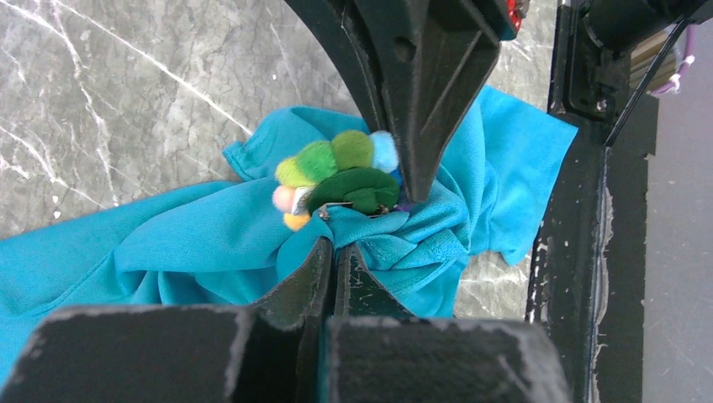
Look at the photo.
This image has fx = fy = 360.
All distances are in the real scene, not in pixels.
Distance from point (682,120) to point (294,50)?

Taking depth into account, point (294,50) and point (682,120) are 0.409 metres apart.

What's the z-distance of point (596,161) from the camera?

Measured from the camera, point (596,161) is 0.348 metres away.

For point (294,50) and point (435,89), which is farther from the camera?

From the camera's viewpoint, the farther of point (294,50) and point (435,89) is point (294,50).

